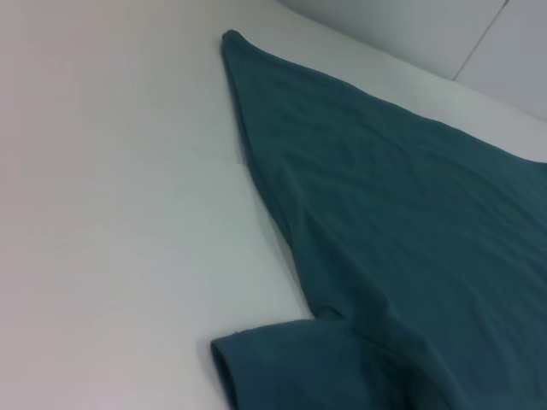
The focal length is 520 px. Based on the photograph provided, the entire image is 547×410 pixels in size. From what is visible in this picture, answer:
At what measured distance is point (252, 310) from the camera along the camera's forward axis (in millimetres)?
278

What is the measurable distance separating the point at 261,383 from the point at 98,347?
7.5 centimetres

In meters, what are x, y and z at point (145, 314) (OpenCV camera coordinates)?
(-0.057, 0.050, 0.245)

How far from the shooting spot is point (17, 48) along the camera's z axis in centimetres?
39.5

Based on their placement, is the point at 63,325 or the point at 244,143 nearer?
the point at 63,325

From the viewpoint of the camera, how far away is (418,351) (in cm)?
29.3

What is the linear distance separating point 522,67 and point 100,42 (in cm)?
88.2

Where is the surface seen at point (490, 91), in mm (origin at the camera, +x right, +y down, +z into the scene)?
(451, -238, 1068)

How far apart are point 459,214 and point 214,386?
35.2 cm

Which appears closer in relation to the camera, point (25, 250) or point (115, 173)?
point (25, 250)

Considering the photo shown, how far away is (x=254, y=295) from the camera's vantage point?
288 millimetres

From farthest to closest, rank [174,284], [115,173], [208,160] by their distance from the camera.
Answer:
[208,160]
[115,173]
[174,284]

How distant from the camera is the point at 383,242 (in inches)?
15.59

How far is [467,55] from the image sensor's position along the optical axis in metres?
1.01

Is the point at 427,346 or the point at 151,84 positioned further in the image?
the point at 151,84

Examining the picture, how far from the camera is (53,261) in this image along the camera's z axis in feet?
0.81

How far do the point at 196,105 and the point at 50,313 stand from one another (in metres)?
0.26

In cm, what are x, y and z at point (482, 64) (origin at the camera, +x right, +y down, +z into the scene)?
(41.9, -28.2, 102.8)

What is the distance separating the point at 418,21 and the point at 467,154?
0.39 meters

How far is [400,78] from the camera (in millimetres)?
875

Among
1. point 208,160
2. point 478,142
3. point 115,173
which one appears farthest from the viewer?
point 478,142

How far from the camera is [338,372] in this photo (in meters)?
0.27

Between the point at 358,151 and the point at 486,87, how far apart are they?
0.67m
